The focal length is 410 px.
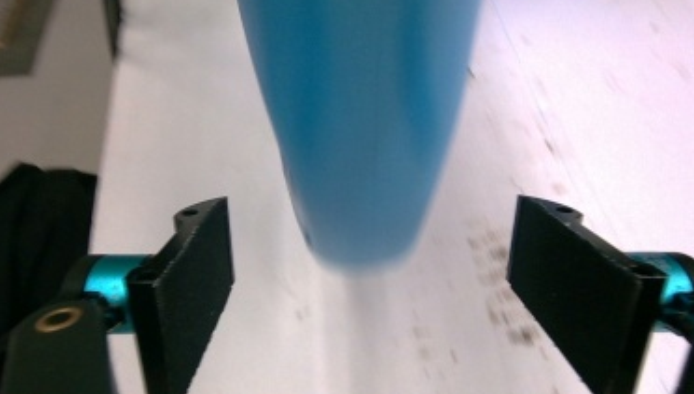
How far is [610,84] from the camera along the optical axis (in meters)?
0.296

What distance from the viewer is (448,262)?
0.775ft

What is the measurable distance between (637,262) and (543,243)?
0.021m

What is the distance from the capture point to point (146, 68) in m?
0.295

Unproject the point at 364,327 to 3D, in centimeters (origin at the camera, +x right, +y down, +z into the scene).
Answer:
(0.9, 7.0, 21.9)

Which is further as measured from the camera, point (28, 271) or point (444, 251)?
point (28, 271)

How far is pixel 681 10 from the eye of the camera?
1.085 ft

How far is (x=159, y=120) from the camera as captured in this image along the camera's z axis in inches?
10.83

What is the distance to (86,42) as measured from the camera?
115.9 centimetres

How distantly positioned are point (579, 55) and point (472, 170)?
0.445 feet

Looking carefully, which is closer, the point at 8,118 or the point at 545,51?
the point at 545,51

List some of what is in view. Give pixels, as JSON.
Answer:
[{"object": "blue bottle", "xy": [357, 94]}]

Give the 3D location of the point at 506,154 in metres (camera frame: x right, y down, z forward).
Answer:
(0.103, -0.028, 0.269)

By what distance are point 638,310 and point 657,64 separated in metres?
0.322

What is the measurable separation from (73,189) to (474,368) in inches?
14.35

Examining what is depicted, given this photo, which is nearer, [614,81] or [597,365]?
[597,365]

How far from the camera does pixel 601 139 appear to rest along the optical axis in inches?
10.85

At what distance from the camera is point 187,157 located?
10.32 inches
